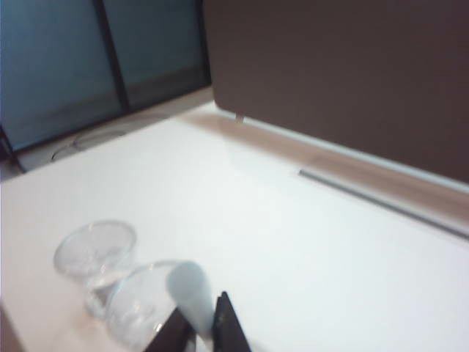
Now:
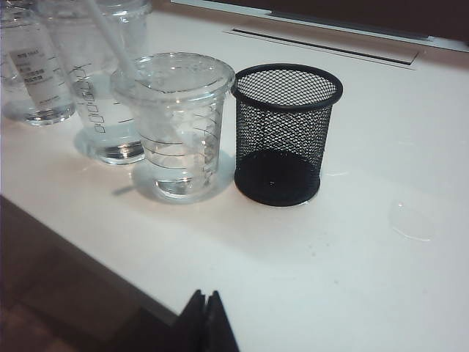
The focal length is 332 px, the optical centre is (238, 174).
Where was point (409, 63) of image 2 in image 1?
out of view
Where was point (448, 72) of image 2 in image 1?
out of view
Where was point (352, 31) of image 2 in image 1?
[431, 180]
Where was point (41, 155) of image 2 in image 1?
out of view
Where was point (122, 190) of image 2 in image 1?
out of view
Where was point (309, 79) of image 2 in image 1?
out of view
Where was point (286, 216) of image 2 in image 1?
out of view
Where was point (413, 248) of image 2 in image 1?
out of view
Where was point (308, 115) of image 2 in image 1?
out of view
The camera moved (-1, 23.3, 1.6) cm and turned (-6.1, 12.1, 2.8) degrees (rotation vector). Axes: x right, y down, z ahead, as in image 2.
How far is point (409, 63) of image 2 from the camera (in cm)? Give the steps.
Match in image 1: out of view, so can't triangulate
Depth by eye ≈ 58.8 cm
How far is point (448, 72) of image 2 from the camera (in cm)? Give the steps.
Match in image 1: out of view, so can't triangulate
Depth by eye ≈ 55.5 cm
